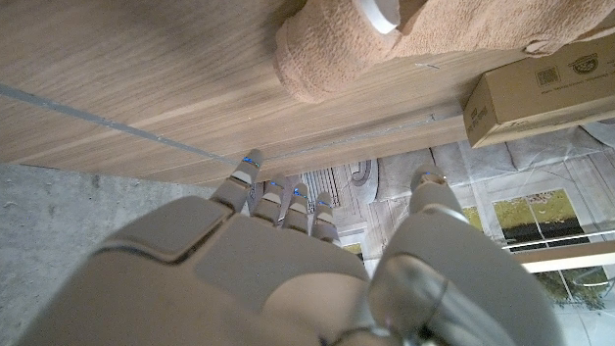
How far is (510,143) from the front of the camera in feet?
1.96

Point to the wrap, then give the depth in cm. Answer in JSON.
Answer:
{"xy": [386, 35], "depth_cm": 11.7}

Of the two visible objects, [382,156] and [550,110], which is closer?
[550,110]

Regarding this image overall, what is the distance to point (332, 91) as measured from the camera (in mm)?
157

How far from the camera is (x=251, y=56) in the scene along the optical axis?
0.20 m

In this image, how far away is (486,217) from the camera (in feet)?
1.95

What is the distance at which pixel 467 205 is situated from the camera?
61.3 cm

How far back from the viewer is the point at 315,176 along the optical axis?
0.77 meters

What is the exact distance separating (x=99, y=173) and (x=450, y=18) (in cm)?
60.1

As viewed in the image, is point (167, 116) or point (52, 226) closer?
point (167, 116)

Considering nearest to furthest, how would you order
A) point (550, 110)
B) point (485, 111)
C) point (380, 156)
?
1. point (550, 110)
2. point (485, 111)
3. point (380, 156)

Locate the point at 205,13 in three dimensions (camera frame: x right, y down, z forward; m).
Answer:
(-0.069, -0.100, 0.153)

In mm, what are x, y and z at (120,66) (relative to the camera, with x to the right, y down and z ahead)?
(-155, -82, 187)

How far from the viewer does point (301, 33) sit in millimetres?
136

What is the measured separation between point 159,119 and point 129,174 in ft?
0.94

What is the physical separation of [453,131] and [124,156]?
0.69m

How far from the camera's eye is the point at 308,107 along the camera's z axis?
30.2cm

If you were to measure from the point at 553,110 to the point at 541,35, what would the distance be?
10.1cm
